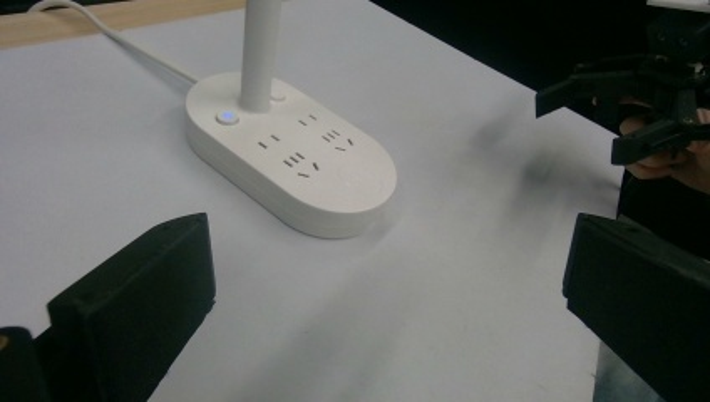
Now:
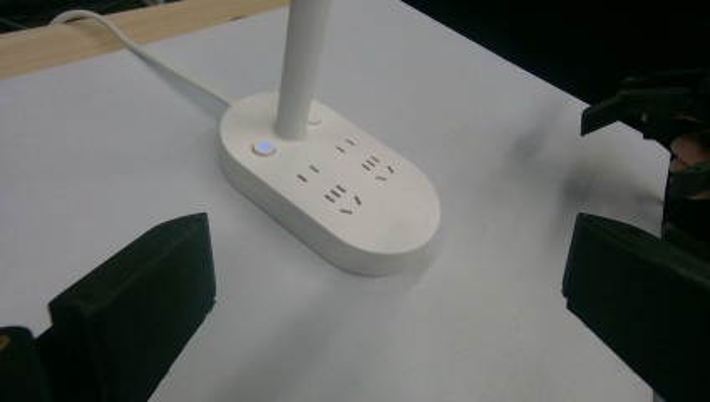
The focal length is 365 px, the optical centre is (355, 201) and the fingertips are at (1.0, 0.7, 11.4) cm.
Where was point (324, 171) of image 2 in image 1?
[284, 140]
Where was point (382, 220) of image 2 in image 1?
[338, 184]
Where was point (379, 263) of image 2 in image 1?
[334, 223]
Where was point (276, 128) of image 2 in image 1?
[240, 101]
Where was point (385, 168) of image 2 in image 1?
[345, 140]
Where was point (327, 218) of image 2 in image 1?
[285, 180]
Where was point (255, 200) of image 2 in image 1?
[216, 166]
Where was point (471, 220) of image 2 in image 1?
[431, 195]
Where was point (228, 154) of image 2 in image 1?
[192, 123]
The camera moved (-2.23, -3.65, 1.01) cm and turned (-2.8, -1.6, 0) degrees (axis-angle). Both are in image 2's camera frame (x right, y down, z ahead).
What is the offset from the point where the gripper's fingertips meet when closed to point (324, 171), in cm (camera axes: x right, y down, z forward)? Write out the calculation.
In image 1: (284, 140)
Lens distortion: small
With the camera's turn undone = (284, 140) rotated by (2.8, 1.6, 0) degrees = (294, 122)
Disparity in y = 122 − 171 = -49 px
Pixels from centre = 122 − 201 = -79 px
Depth = (focal length × move down − pixels from centre × move ahead) / disparity = (365 × (-3.65) − (-79) × 1.01) / (-49) = (-1332.25 − (-79.79)) / (-49) = -1252.46 / (-49) = 25.6 cm
Right of the camera = (x − centre x) × depth / focal length = (324 − 355) × 25.6 / 365 = -2.2 cm
Down from the camera = (y − centre y) × depth / focal length = (171 − 201) × 25.6 / 365 = -2.1 cm
Offset = (right, down, depth) − fingertips = (-2.2, -2.1, 25.6) − (1.0, 0.7, 11.4) = (-3.2, -2.8, 14.2) cm
Is that point where the fingertips would close? no
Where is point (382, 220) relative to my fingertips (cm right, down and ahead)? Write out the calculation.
In image 1: (338, 184)
Lens distortion: small
With the camera's turn undone = (338, 184) rotated by (2.8, 1.6, 0) degrees = (348, 166)
Disparity in y = 166 − 220 = -54 px
Pixels from centre = 166 − 201 = -35 px
Depth = (focal length × move down − pixels from centre × move ahead) / disparity = (365 × (-3.65) − (-35) × 1.01) / (-54) = (-1332.25 − (-35.35)) / (-54) = -1296.9 / (-54) = 24.0 cm
Right of the camera = (x − centre x) × depth / focal length = (382 − 355) × 24.0 / 365 = 1.8 cm
Down from the camera = (y − centre y) × depth / focal length = (220 − 201) × 24.0 / 365 = 1.2 cm
Offset = (right, down, depth) − fingertips = (1.8, 1.2, 24.0) − (1.0, 0.7, 11.4) = (0.8, 0.5, 12.6) cm
Is that point where the fingertips would close? no
